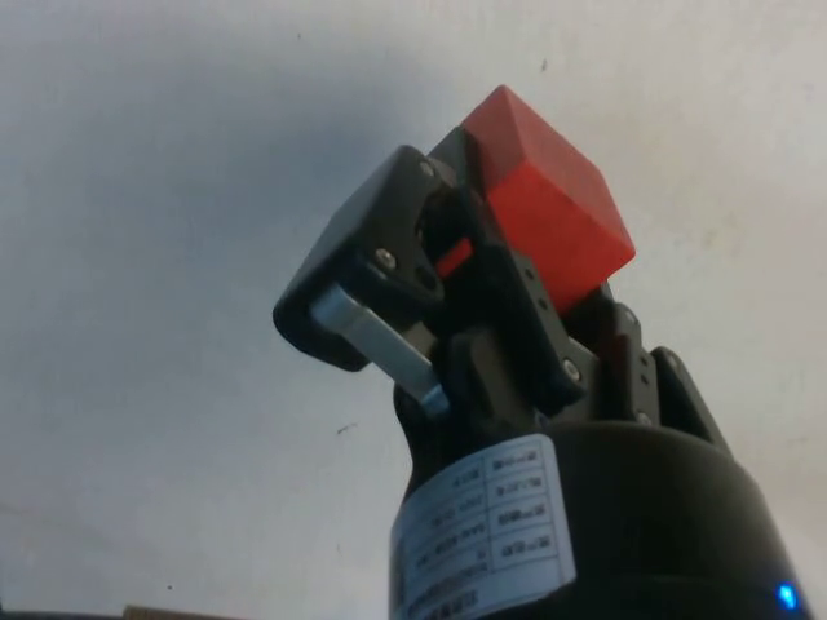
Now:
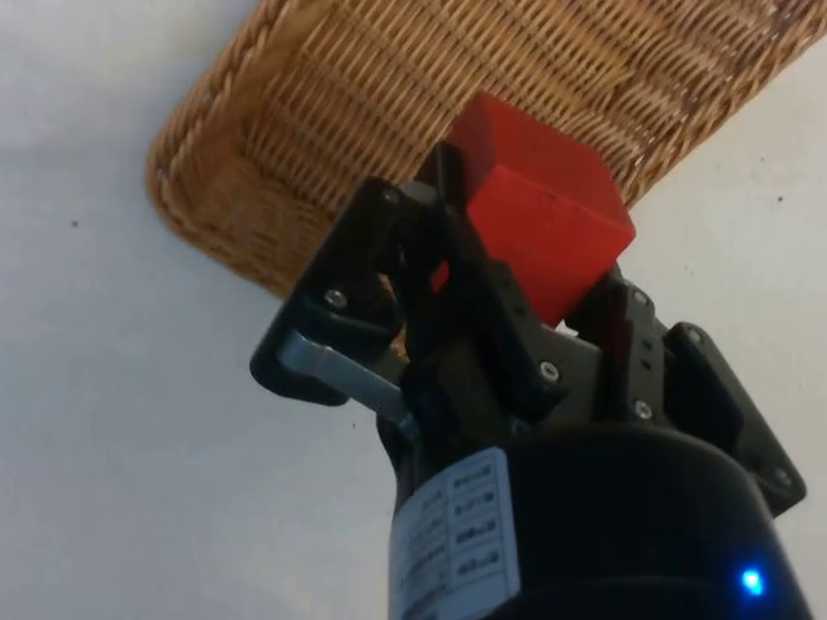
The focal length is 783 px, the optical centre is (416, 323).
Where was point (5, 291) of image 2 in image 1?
out of view
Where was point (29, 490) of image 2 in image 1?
[31, 31]
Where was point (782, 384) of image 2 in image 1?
out of view
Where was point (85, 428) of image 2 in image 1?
out of view
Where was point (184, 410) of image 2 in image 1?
out of view
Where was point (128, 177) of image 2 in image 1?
out of view
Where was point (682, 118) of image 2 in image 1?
out of view
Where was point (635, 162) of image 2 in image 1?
out of view
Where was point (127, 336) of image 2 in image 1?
out of view
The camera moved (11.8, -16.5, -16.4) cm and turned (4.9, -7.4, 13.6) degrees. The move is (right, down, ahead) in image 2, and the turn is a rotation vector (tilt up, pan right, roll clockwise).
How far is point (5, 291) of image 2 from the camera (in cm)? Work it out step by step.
In image 1: out of view, so can't triangulate
Depth ≈ 43.5 cm
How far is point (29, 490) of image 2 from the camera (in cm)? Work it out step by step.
In image 1: (31, 31)
Lens distortion: small
Corrected for the turn = (31, 31) rotated by (-4.9, 7.4, -13.6) degrees = (111, 197)
Parallax in y = 197 − 490 = -293 px
Pixels from centre = 197 − 323 = -126 px
Depth = (focal length × move down − pixels from centre × move ahead) / parallax = (783 × (-16.5) − (-126) × (-16.4)) / (-293) = (-12919.5 − 2066.4) / (-293) = -14985.9 / (-293) = 51.1 cm
